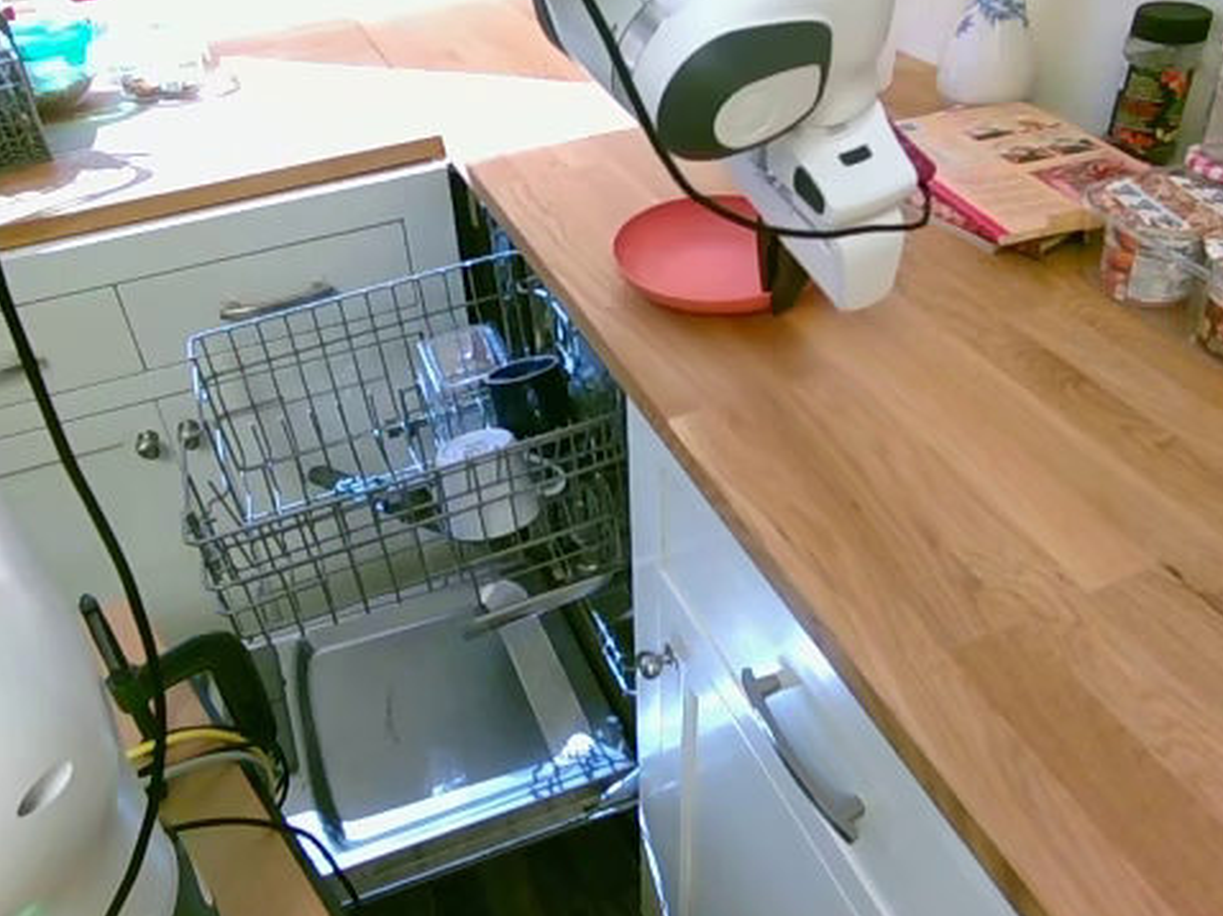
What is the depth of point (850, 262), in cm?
62.8
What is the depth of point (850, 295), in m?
0.65
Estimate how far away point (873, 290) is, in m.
0.65
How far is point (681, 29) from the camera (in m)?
0.53
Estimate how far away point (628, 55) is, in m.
0.55
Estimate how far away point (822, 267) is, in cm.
67.0
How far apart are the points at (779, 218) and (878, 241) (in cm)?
9.5
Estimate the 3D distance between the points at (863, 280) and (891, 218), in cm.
4.3
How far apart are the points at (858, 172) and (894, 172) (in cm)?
2.3
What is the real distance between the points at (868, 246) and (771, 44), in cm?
16.3
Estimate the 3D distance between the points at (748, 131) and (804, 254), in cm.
16.0
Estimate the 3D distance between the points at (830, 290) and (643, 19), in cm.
23.5
